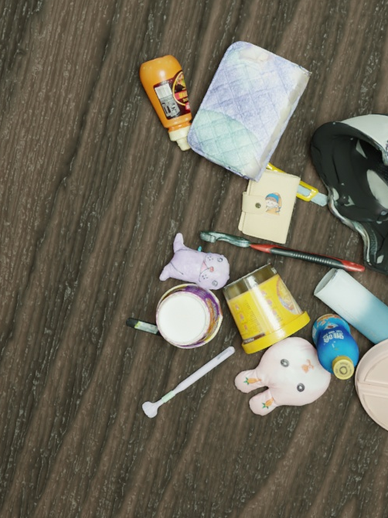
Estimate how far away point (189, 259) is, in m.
1.146
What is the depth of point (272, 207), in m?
1.155
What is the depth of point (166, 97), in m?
1.098
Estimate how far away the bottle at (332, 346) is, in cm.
111.2
